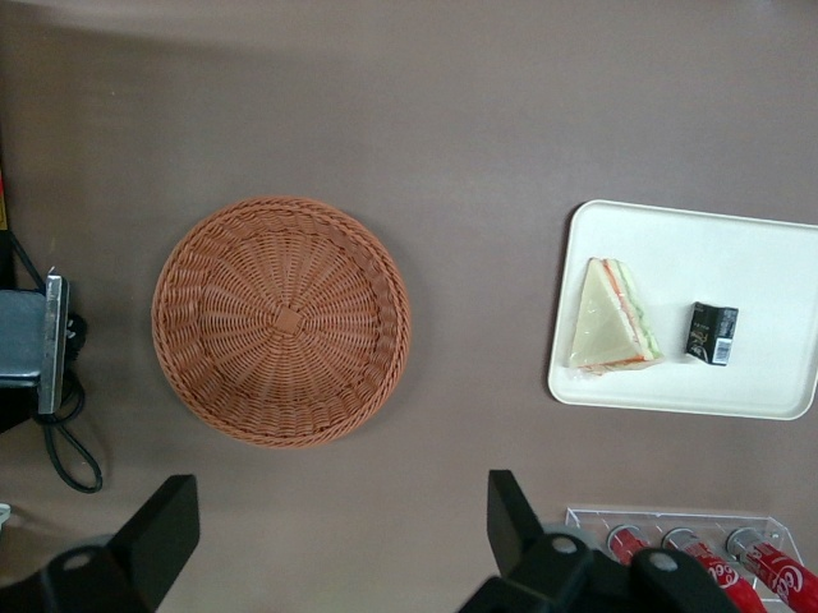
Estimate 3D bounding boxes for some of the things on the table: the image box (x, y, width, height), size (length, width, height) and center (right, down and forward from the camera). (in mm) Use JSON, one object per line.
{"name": "round wicker basket", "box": [152, 197, 258, 250], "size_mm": [282, 281, 55], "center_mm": [-147, 18, 591]}

